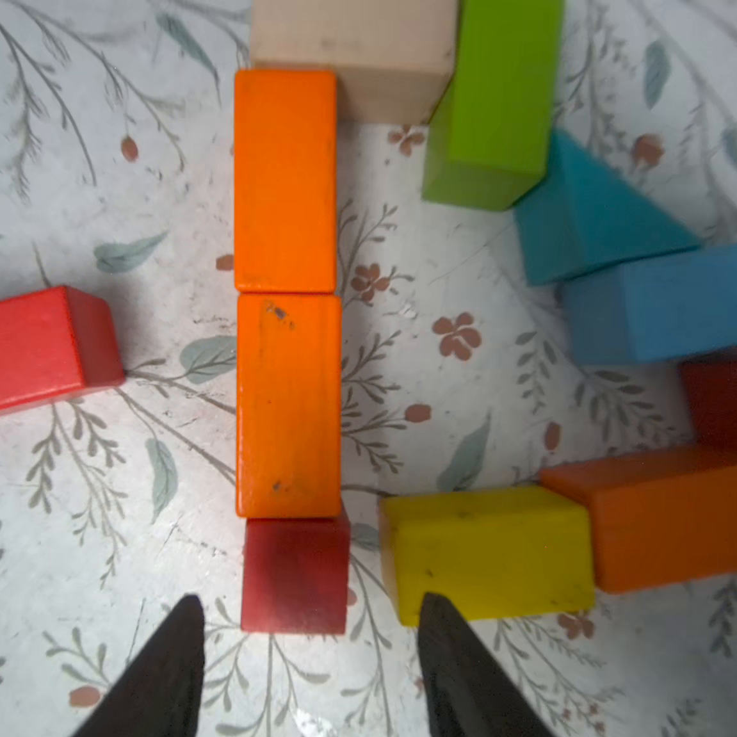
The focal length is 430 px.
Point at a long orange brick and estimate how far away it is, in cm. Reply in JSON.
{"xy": [289, 332], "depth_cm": 12.2}
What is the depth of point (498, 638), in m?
0.153
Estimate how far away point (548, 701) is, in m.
0.155
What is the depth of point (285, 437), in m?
0.121
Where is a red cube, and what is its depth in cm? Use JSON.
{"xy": [297, 550], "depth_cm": 12.0}
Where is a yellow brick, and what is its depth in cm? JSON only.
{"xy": [489, 548], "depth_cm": 12.4}
